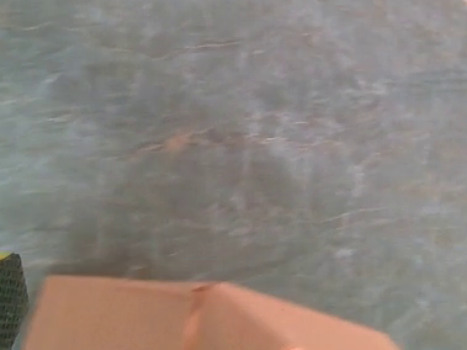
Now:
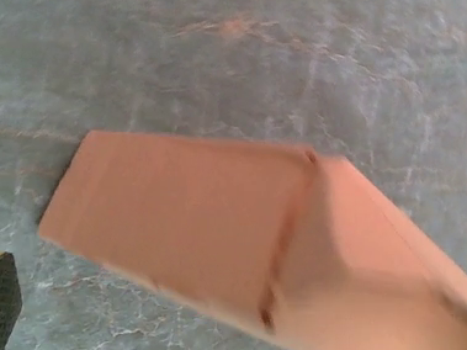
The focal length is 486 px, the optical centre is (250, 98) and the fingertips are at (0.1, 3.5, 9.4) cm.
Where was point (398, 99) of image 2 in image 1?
[328, 159]
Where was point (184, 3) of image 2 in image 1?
[132, 134]
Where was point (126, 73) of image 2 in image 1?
[92, 201]
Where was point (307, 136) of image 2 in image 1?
[249, 210]
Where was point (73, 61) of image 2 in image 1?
[51, 202]
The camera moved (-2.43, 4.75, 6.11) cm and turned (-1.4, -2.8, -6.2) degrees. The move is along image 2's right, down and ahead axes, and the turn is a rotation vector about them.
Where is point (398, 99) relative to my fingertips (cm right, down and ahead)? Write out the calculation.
Match in image 1: (328, 159)
Lens distortion: small
Without the rotation = (328, 159) rotated by (1.4, 2.8, 6.2) degrees = (346, 157)
Disparity in y = 157 - 99 = 58 px
Pixels from centre = 157 - 98 = 59 px
Depth = (focal length * move down - pixels from centre * move ahead) / disparity = (486 * 4.75 - 59 * 6.11) / 58 = (2308.5 - 360.49) / 58 = 1948.01 / 58 = 33.6 cm
Right of the camera = (x - centre x) * depth / focal length = (398 - 250) * 33.6 / 486 = 10.2 cm
Down from the camera = (y - centre y) * depth / focal length = (99 - 98) * 33.6 / 486 = 0.1 cm
Offset = (right, down, depth) - fingertips = (10.2, 0.1, 33.6) - (0.1, 3.5, 9.4) = (10.1, -3.4, 24.2) cm
If I closed now, would that point be between the fingertips? no
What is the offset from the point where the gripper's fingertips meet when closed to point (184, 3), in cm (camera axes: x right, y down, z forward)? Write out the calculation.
Match in image 1: (132, 134)
Lens distortion: small
Without the rotation = (132, 134) rotated by (1.4, 2.8, 6.2) degrees = (154, 110)
Disparity in y = 110 - 3 = 107 px
Pixels from centre = 110 - 98 = 12 px
Depth = (focal length * move down - pixels from centre * move ahead) / disparity = (486 * 4.75 - 12 * 6.11) / 107 = (2308.5 - 73.32) / 107 = 2235.18 / 107 = 20.9 cm
Right of the camera = (x - centre x) * depth / focal length = (184 - 250) * 20.9 / 486 = -2.8 cm
Down from the camera = (y - centre y) * depth / focal length = (3 - 98) * 20.9 / 486 = -4.1 cm
Offset = (right, down, depth) - fingertips = (-2.8, -4.1, 20.9) - (0.1, 3.5, 9.4) = (-2.9, -7.6, 11.5) cm
If I closed now, would that point be between the fingertips? no
